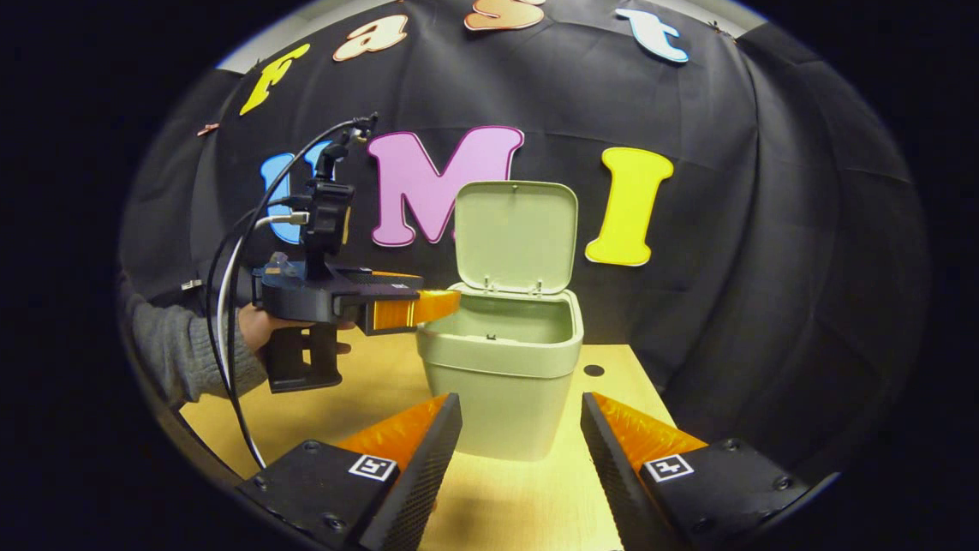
1. Looking at the picture, is the pale green bin located at (x=500, y=347) down or up from the lid located at (x=516, y=214)? Just say which.
Down
2. From the camera's point of view, does the lid located at (x=516, y=214) need to move closer or farther to get to the pale green bin located at (x=500, y=347)?
Closer
3. Do you think the lid located at (x=516, y=214) is too wide for the gripper fingers if they open to 50 cm?
No
